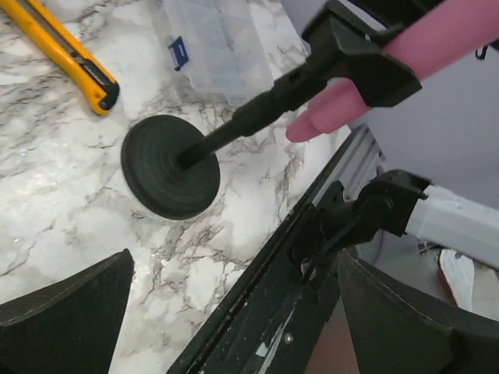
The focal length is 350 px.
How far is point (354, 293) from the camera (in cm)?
12.8
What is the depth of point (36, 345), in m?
0.082
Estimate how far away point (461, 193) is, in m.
0.699
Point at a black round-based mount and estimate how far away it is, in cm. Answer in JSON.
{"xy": [175, 192], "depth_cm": 33.7}
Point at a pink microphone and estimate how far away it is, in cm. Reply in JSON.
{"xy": [456, 27], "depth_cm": 19.1}
